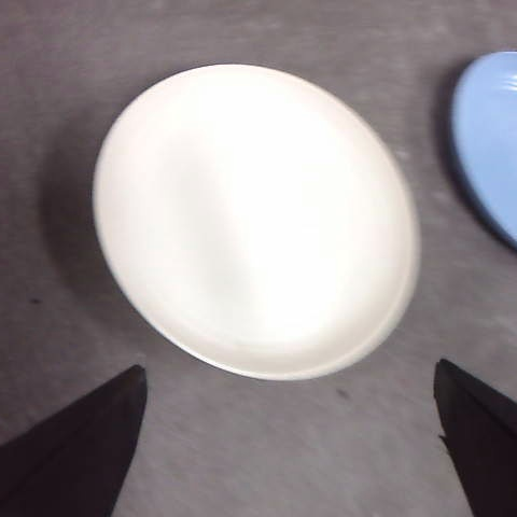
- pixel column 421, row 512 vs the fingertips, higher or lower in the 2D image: lower
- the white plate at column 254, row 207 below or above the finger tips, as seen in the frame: above
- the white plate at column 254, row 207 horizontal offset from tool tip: 0.026 m left
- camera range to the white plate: 0.319 m
